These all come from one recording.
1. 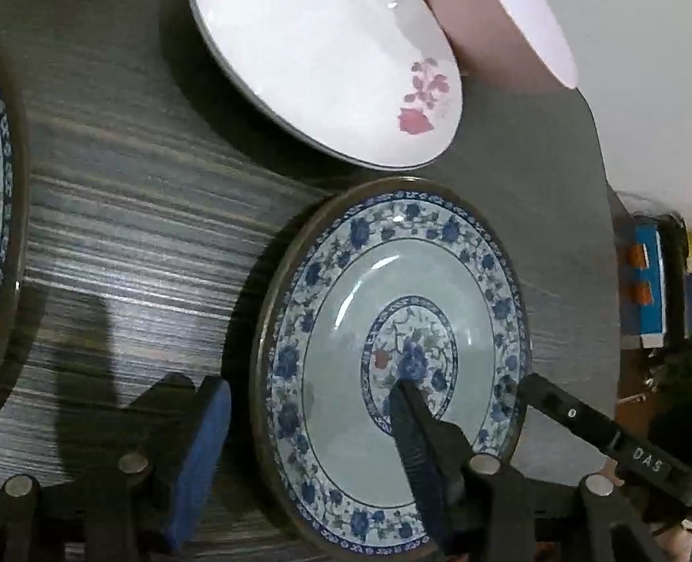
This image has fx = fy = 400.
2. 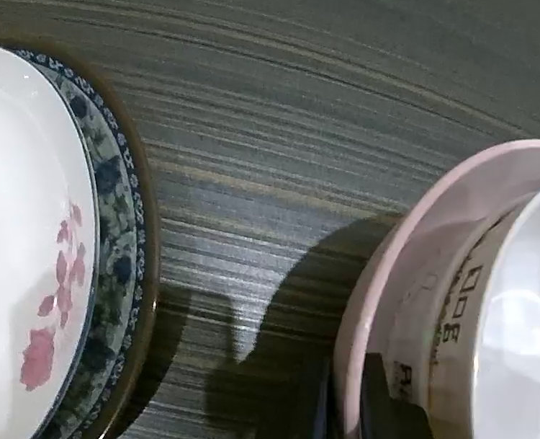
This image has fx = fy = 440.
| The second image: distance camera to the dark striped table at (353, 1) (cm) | 20.6 |
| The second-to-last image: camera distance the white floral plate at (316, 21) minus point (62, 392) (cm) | 7.8 |
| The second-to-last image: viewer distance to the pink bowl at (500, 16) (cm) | 18.3 |
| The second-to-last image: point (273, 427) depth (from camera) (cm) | 14.0 |
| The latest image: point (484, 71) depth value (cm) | 21.1 |
